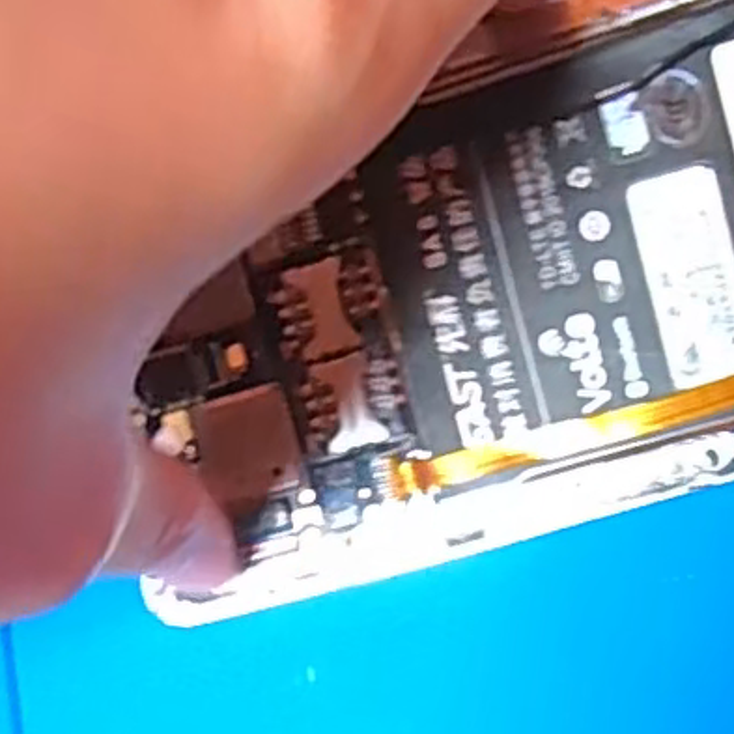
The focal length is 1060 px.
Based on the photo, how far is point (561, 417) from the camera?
0.150 metres

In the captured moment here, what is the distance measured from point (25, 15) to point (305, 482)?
3.65 inches

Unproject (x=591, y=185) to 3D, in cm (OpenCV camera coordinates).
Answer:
(3.2, -2.5, 15.2)

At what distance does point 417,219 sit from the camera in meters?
0.158

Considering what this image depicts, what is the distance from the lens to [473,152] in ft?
0.516

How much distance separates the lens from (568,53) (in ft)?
0.504

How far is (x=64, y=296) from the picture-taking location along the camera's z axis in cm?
7.9

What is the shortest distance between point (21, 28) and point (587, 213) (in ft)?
0.311

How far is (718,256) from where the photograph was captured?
14.6 centimetres

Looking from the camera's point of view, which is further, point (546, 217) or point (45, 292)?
point (546, 217)

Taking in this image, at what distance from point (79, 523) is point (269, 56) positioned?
0.136 ft

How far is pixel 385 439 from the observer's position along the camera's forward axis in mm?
154

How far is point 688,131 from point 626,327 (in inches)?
1.10

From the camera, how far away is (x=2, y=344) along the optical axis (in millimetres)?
77

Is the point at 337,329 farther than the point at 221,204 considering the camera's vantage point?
Yes

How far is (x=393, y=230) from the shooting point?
0.158 meters

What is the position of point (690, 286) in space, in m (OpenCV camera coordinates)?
(0.045, -0.011, 0.147)

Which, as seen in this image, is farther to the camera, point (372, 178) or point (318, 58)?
point (372, 178)

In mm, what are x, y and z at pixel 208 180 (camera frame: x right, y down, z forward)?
(-11, -13, 83)
